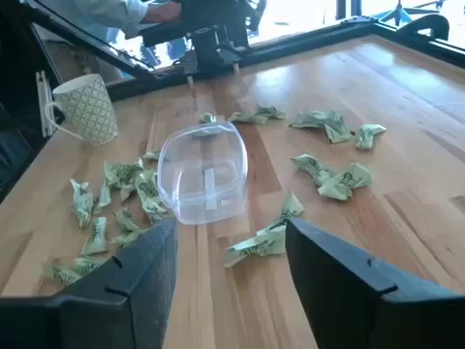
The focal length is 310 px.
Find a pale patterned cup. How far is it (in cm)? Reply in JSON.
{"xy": [82, 102], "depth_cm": 49.7}
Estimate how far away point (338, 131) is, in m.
0.396
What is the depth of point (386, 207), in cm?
29.0
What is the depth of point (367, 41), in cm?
64.1
